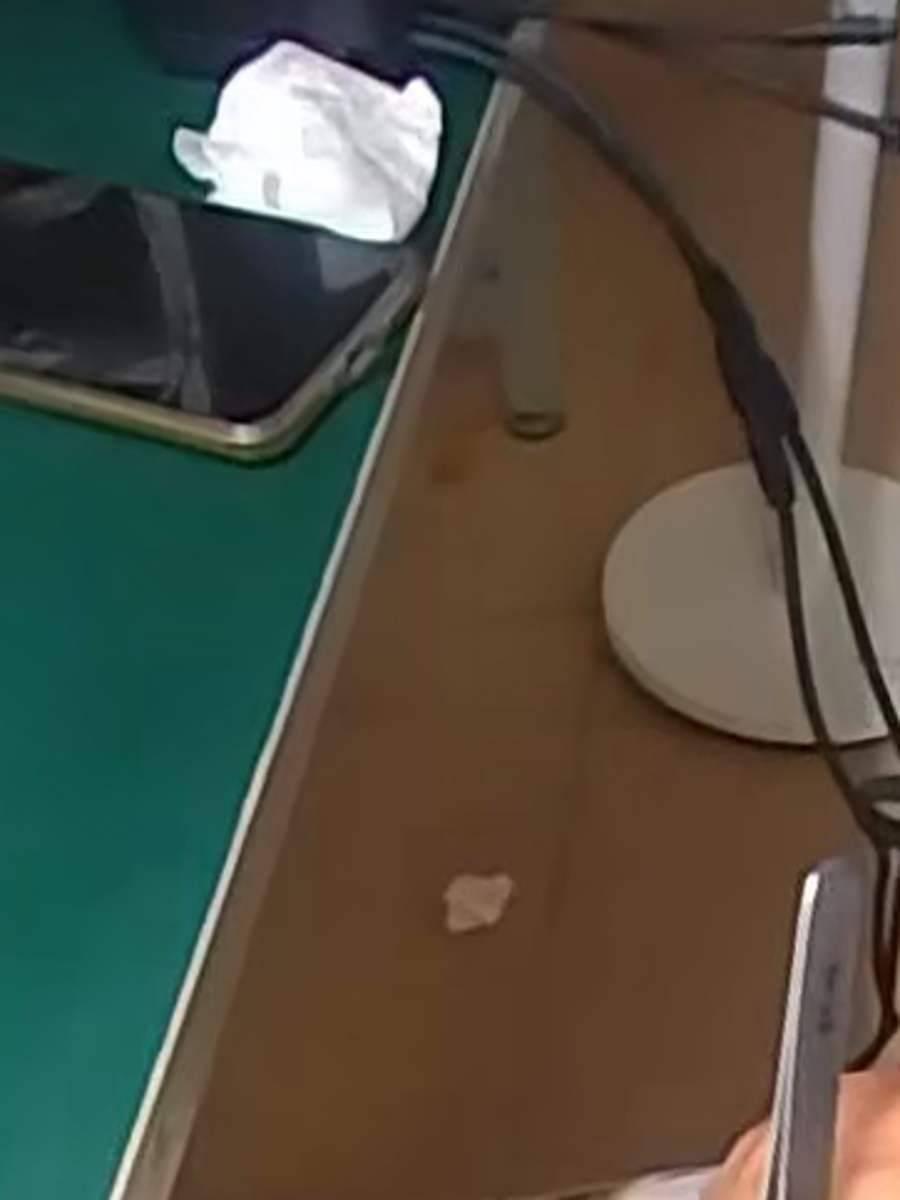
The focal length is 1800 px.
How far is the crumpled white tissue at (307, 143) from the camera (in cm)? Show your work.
Edges: (173, 133), (429, 198)
Actual span ~ 6.5 cm
Span in pixels = sqrt((429 - 173)**2 + (198 - 133)**2) = 264 px
Depth = focal length * actual span / span in pixels = 1800 * 6.5 / 264 = 44.3 cm
